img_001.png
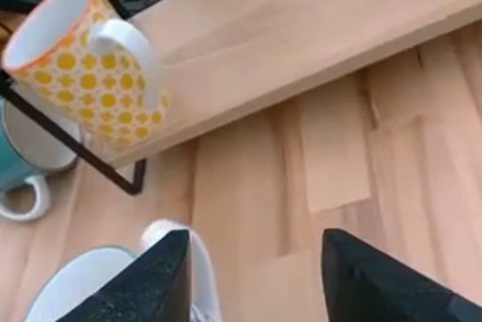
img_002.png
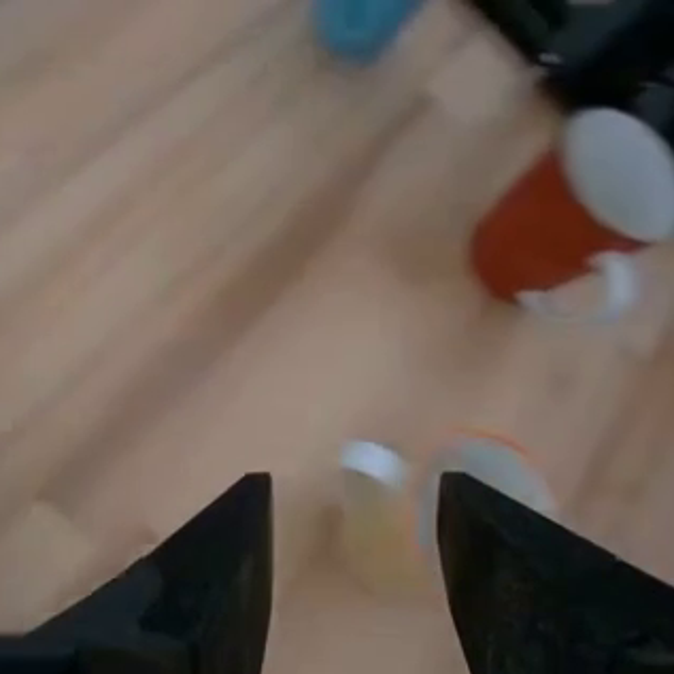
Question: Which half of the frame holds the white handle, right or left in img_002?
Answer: Right

